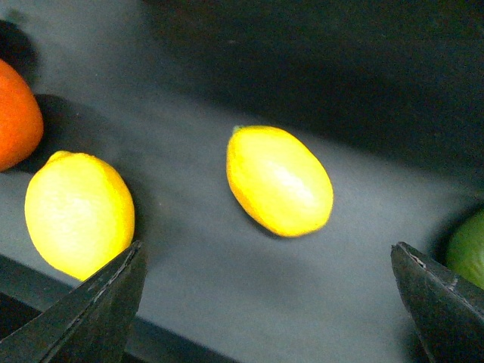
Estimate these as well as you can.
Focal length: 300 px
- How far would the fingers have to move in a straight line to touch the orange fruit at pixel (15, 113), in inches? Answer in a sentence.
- The distance separating the orange fruit at pixel (15, 113) from the fingertips is 8.9 in.
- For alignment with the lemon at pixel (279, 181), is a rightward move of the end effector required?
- yes
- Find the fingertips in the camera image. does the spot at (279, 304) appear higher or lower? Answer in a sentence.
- The spot at (279, 304) is lower in the camera image.
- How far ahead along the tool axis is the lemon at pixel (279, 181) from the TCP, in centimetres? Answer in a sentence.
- For the fingertips to be even with the lemon at pixel (279, 181), the arm must advance 8.8 cm.
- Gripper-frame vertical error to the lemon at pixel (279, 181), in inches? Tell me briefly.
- Move the gripper 0.9 in down.
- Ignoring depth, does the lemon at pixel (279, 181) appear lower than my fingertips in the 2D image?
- No.
